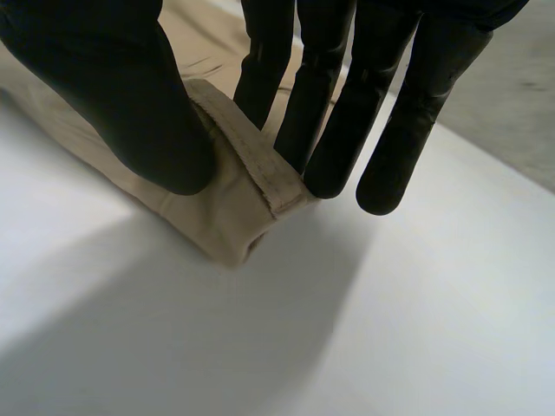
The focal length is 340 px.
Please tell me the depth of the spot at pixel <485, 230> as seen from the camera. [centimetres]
The depth is 27.0 cm.
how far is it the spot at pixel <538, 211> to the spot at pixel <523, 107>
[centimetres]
Estimated: 21.3 cm.
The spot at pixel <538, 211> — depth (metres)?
0.377 m or so.
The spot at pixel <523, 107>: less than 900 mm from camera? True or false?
True.
